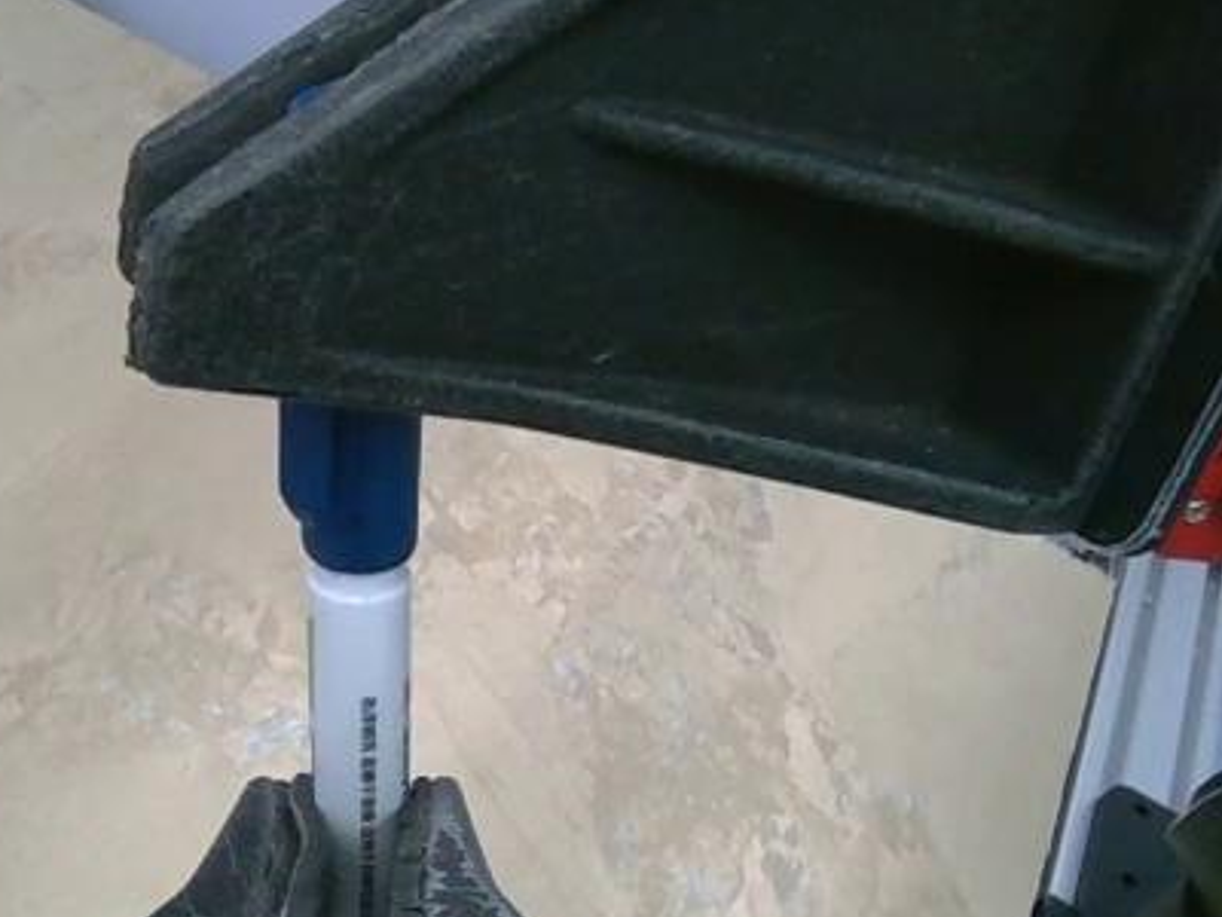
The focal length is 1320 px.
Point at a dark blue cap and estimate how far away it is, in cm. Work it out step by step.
Position in the image: (349, 450)
Endpoints: (284, 487), (418, 493)
Apparent span = √((418 - 284)² + (493 - 487)²) = 134 px
Actual span ≈ 1.2 cm
Distance = focal length × actual span / apparent span = 1320 × 1.2 / 134 = 11.8 cm
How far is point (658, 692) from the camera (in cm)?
54.5
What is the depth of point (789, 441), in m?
0.11
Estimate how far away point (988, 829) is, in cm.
54.0
